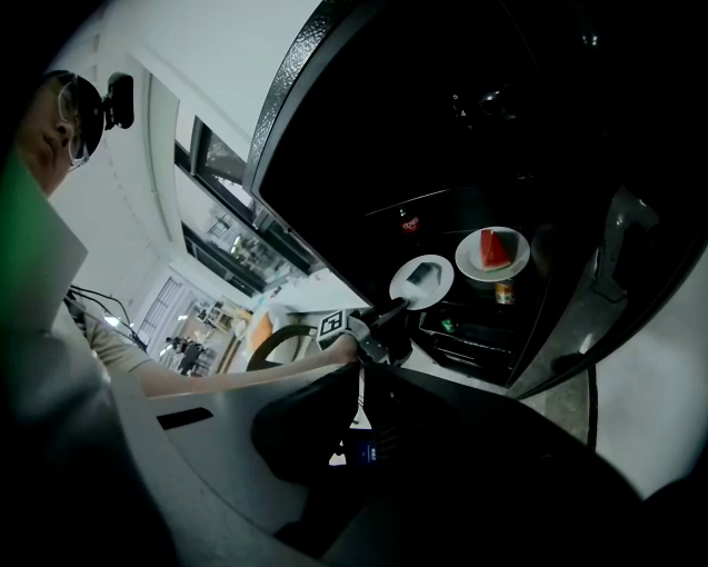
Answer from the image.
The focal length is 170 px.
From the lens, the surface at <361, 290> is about 38 cm away.
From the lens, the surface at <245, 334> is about 213 cm away.
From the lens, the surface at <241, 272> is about 267 cm away.
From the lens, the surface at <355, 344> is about 28 cm away.
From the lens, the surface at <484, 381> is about 59 cm away.
